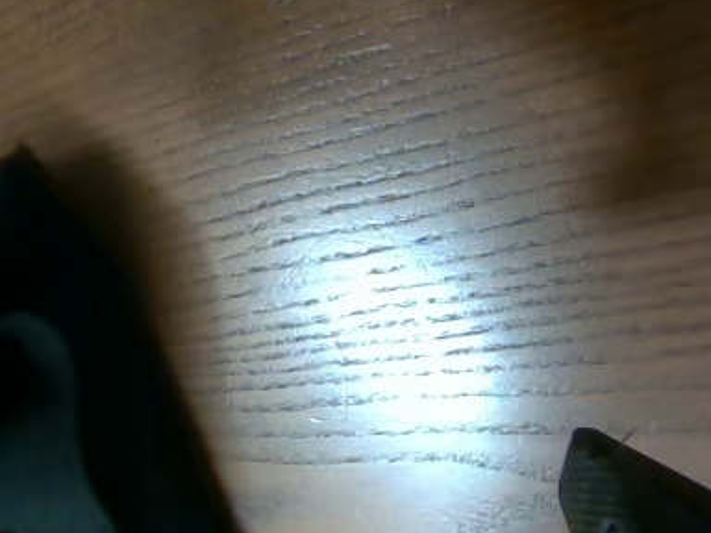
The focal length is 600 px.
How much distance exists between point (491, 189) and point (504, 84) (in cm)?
2.2

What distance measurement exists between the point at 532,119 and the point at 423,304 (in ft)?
0.157

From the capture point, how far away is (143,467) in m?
0.181

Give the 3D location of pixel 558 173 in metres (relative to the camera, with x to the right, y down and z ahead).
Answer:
(0.040, -0.019, 0.129)

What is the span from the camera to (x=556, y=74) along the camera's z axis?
4.75 inches

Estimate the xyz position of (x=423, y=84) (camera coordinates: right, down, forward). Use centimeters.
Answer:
(1.3, -3.7, 12.5)

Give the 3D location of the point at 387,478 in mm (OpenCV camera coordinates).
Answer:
(9, 60, 173)

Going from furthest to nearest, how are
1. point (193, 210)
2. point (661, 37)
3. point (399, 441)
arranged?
1. point (399, 441)
2. point (193, 210)
3. point (661, 37)

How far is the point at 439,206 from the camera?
136mm

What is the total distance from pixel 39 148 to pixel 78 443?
0.292 feet

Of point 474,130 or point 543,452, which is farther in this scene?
point 543,452

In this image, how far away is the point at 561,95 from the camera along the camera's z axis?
12.2 cm

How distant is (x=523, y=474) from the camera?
164mm

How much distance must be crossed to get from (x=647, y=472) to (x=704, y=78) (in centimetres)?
7.4

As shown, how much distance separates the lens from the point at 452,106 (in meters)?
0.126

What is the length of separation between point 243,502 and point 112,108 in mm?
127

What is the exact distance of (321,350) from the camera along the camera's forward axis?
158 mm

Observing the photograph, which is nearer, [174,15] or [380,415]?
[174,15]

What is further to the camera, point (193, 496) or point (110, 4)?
point (193, 496)

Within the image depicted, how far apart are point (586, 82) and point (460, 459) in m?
0.099

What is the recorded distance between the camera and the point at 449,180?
0.133 metres

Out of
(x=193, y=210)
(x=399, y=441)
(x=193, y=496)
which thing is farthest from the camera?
(x=193, y=496)

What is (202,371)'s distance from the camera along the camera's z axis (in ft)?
0.549
